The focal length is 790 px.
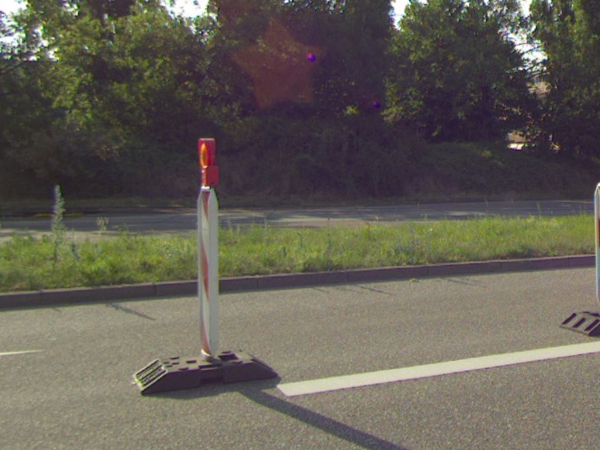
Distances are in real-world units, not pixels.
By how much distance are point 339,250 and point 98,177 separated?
2081cm

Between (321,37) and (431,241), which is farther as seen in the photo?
(321,37)

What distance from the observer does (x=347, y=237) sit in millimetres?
10380

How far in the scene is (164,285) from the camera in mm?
8192

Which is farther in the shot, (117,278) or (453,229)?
(453,229)

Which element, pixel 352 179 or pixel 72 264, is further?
pixel 352 179

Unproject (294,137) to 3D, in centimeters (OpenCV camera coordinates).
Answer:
(-17, -322, 3063)

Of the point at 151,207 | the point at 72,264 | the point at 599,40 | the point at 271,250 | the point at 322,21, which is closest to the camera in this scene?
the point at 72,264

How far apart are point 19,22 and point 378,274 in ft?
87.2

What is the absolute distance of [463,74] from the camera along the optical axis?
110 ft

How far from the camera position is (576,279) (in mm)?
8283

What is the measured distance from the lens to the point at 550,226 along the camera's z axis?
11.2 meters

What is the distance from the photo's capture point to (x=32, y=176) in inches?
1151

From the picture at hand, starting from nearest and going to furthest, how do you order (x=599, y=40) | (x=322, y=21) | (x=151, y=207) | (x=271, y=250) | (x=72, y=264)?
(x=72, y=264)
(x=271, y=250)
(x=151, y=207)
(x=322, y=21)
(x=599, y=40)

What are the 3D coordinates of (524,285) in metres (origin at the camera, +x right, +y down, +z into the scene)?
(2.32, 0.62, 7.96)

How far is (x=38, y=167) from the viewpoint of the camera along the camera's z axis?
27778 millimetres

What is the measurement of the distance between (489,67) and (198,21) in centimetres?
1185

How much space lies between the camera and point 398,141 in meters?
30.1

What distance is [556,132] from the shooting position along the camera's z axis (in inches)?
1329

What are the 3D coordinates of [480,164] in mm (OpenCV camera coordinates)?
(7368, -2319, 31352)

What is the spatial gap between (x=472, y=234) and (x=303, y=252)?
8.57 feet

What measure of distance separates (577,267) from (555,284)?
3.85 ft

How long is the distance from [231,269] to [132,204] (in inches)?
707
